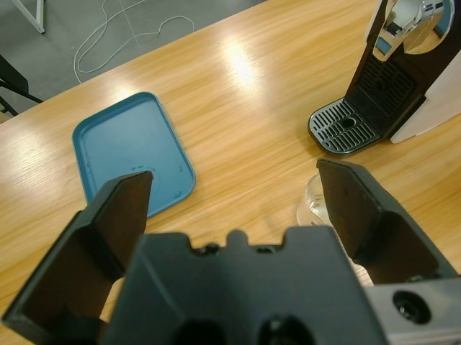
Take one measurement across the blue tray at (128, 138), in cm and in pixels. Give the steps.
Physical size ≈ 17.0 cm
Edge pixels: (83, 185), (176, 138)
Apparent size = √((176 − 83)² + (185 − 138)²) = 104 px
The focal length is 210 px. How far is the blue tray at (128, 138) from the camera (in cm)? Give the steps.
Depth = focal length × physical size / apparent size = 210 × 17.0 / 104 = 34.3 cm
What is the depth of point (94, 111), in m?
0.415
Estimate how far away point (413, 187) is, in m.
0.290
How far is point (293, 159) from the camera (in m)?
0.329
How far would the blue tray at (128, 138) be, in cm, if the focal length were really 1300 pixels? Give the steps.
Depth = focal length × physical size / apparent size = 1300 × 17.0 / 104 = 212.5 cm
